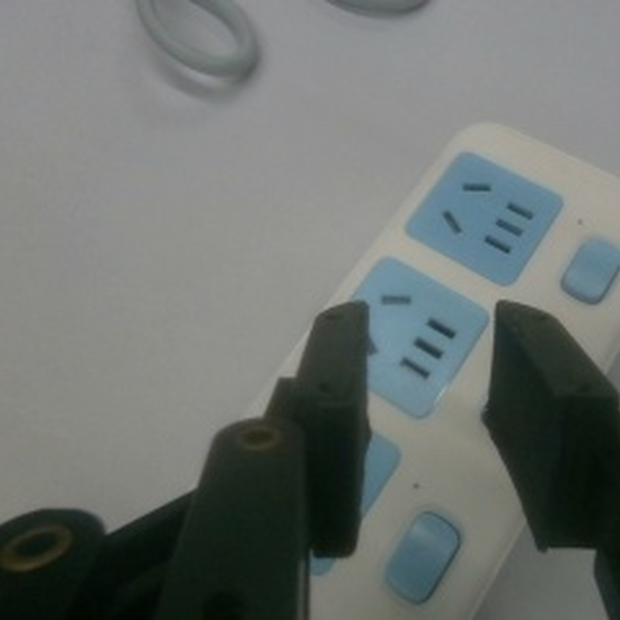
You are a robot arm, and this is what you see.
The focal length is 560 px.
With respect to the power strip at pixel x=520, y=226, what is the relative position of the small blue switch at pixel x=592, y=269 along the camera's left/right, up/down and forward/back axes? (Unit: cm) right 1.7, down 1.3 and back 0.8
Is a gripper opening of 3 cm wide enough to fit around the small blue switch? Yep
